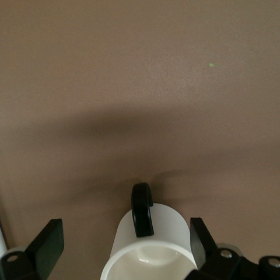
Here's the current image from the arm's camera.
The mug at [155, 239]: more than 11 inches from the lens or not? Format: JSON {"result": false}
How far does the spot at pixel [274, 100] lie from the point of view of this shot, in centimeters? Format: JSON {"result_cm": 23.9}
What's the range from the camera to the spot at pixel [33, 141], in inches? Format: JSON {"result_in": 10.3}
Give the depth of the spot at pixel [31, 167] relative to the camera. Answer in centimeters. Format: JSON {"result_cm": 26.8}
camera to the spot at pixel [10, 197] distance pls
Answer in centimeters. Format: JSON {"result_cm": 27.6}
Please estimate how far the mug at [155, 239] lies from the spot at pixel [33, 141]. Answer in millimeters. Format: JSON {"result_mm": 175}
